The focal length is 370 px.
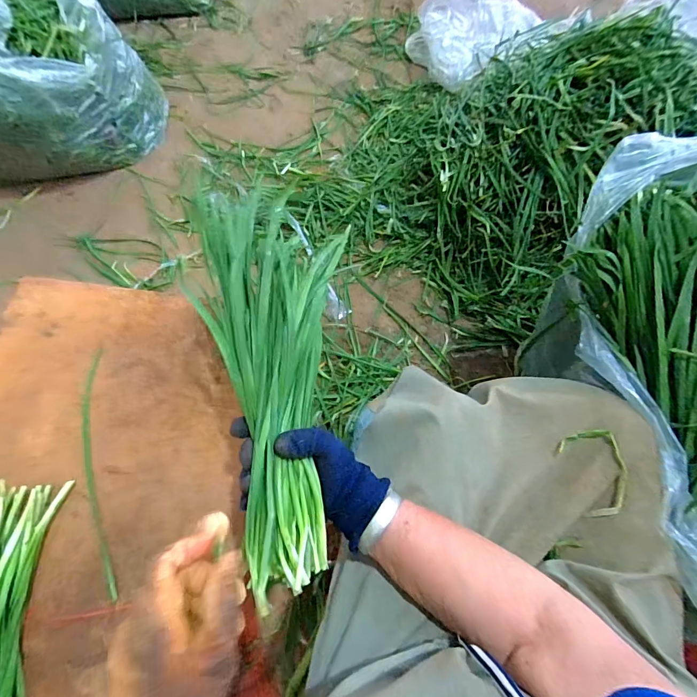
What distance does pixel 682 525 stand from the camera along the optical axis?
0.362m

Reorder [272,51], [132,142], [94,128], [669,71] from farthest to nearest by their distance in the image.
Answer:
[272,51] → [132,142] → [94,128] → [669,71]

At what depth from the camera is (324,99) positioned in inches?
45.42

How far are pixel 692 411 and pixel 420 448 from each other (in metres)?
0.288

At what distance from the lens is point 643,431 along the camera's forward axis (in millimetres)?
393

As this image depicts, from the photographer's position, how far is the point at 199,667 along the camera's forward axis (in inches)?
8.42

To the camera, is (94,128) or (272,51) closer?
(94,128)

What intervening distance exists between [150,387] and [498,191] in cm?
78.7

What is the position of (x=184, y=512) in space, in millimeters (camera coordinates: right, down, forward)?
(-184, 184, 418)

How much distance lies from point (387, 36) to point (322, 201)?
0.739m

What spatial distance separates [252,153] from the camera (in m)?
1.072

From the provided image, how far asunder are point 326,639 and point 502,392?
0.307m

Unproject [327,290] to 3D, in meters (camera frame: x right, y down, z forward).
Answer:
(-0.051, -0.144, 0.926)

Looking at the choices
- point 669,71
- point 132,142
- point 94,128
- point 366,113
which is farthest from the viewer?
point 366,113

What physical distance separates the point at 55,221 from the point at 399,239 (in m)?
0.893

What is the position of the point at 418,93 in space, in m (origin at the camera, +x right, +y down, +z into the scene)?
(0.212, -0.775, 1.133)

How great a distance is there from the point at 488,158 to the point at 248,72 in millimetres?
877

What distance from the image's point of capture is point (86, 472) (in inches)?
17.50

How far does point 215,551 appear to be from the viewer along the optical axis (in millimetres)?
266

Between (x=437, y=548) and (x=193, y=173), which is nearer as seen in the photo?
(x=437, y=548)

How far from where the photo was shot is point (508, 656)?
277mm

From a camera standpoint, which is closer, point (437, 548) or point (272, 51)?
point (437, 548)

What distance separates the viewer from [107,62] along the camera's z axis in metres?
0.889
